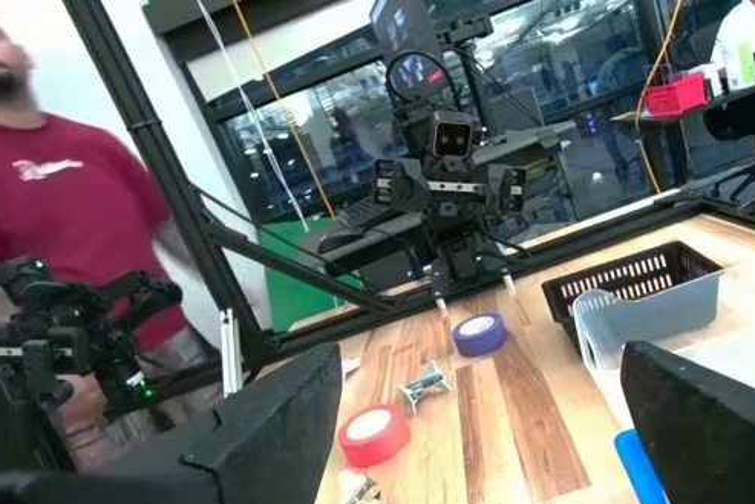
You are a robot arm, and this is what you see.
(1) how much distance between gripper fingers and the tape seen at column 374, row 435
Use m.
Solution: 0.367 meters
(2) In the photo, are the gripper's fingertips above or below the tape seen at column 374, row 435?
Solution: above
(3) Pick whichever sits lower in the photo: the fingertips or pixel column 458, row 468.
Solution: pixel column 458, row 468
